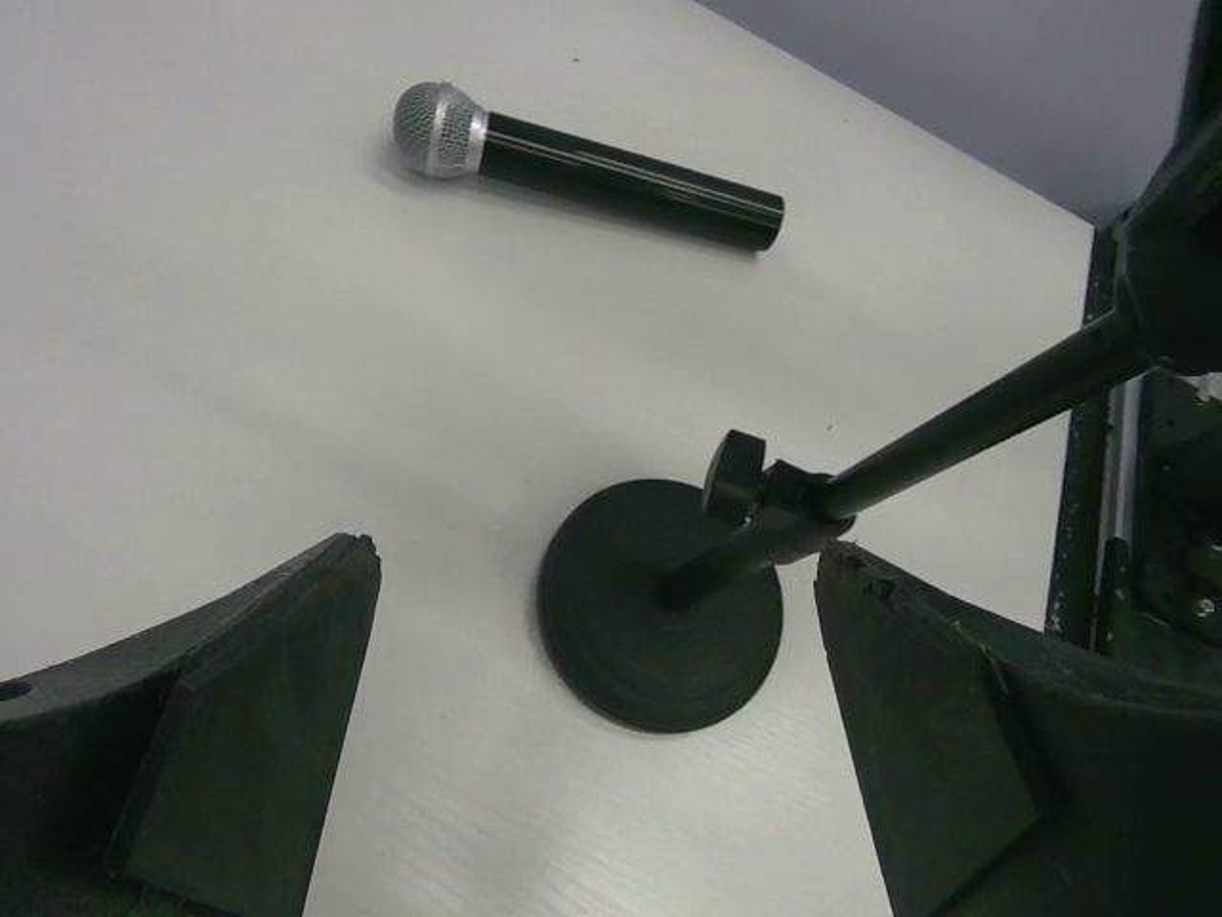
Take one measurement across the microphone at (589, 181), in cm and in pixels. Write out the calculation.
True size ≈ 23.0 cm
Edge pixels: (395, 115), (770, 243)
Size in pixels = √((770 − 395)² + (243 − 115)²) = 396 px
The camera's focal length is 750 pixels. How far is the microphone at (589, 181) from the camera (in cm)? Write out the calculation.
Depth = focal length × true size / size in pixels = 750 × 23.0 / 396 = 43.6 cm
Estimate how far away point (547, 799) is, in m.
0.298
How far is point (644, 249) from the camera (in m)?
0.457
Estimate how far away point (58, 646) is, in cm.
27.8
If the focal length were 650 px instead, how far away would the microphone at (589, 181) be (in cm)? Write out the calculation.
Depth = focal length × true size / size in pixels = 650 × 23.0 / 396 = 37.8 cm
